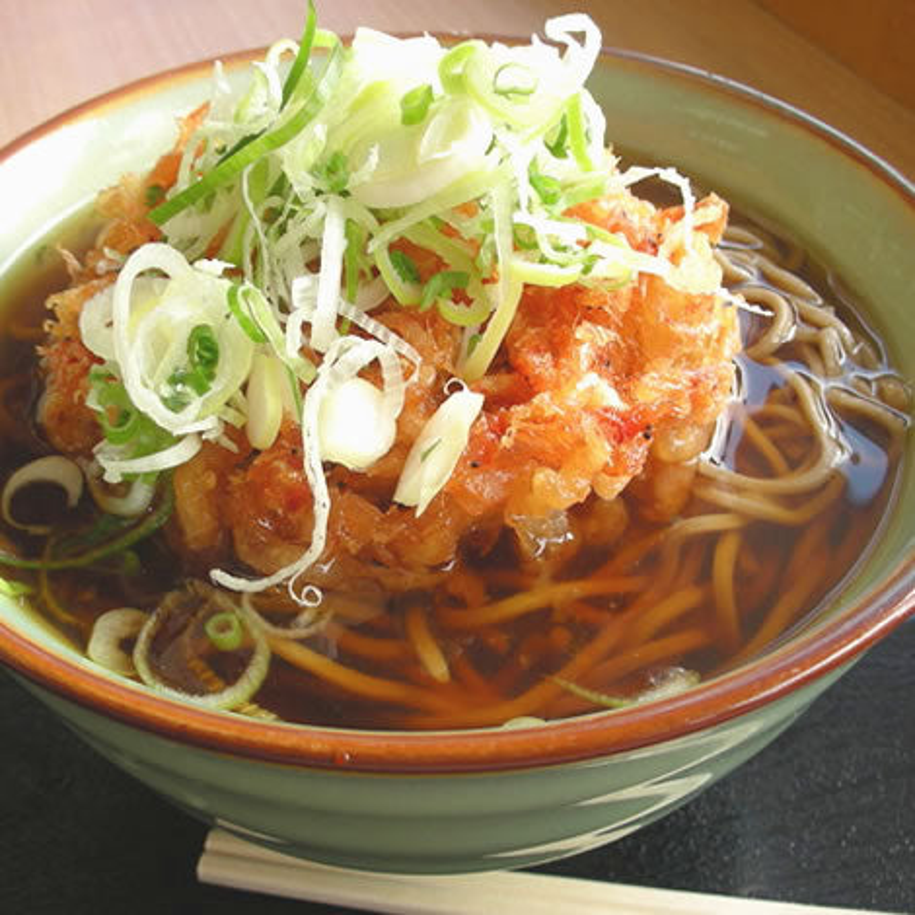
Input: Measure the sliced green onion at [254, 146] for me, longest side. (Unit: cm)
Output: 4.5 centimeters.
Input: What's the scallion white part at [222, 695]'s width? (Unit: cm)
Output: 2.5 centimeters.
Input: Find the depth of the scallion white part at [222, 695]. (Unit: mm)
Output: 334 millimeters.
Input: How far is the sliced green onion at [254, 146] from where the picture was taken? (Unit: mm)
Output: 335 millimeters.
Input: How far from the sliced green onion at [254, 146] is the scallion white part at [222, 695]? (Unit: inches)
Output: 4.0 inches.
